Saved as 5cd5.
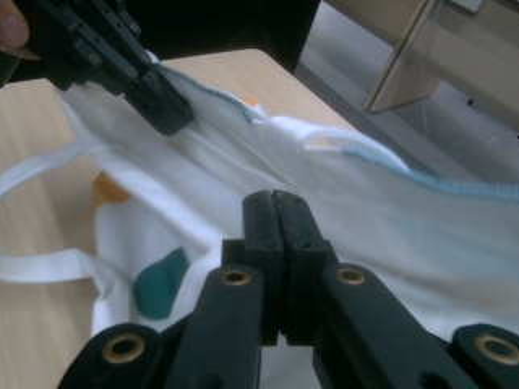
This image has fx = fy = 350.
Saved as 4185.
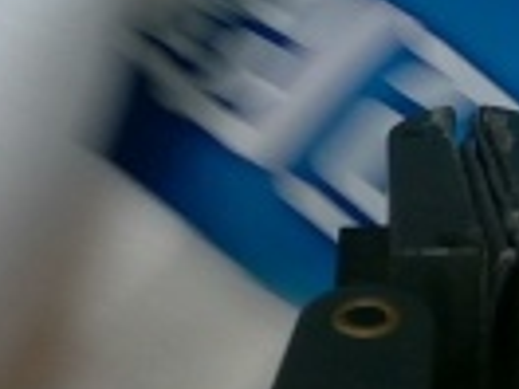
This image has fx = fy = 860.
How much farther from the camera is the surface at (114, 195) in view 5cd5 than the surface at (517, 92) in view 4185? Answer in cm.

16.0

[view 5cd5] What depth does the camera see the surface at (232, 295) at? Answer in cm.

6.4

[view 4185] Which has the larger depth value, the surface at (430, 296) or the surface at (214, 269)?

surface at (214, 269)

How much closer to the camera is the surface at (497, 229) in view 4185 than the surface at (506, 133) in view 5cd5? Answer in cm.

209.8

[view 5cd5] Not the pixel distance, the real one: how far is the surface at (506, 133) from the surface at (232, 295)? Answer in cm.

260.7

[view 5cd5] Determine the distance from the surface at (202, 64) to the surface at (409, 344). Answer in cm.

62.6

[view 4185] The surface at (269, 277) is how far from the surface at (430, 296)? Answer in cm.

6.4

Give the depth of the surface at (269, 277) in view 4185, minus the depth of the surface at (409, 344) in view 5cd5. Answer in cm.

8.6

